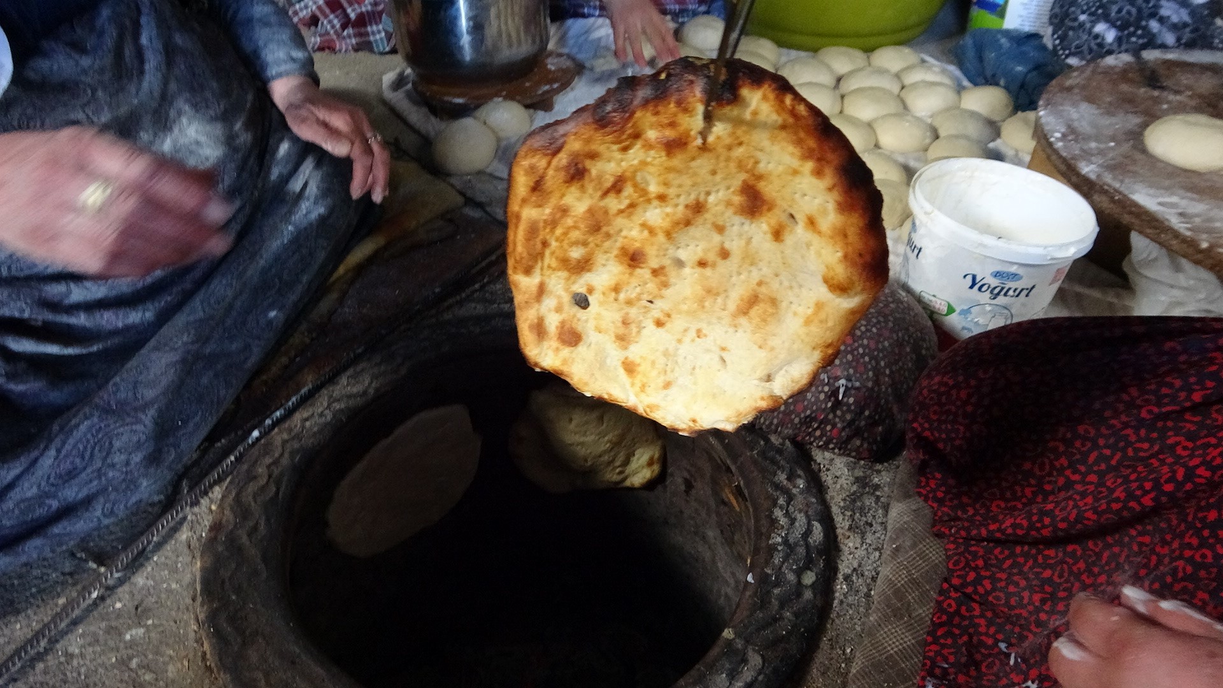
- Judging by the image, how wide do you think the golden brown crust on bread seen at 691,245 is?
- ~244 mm.
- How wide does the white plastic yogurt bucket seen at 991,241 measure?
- ~191 mm.
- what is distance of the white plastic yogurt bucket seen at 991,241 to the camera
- ~902 mm.
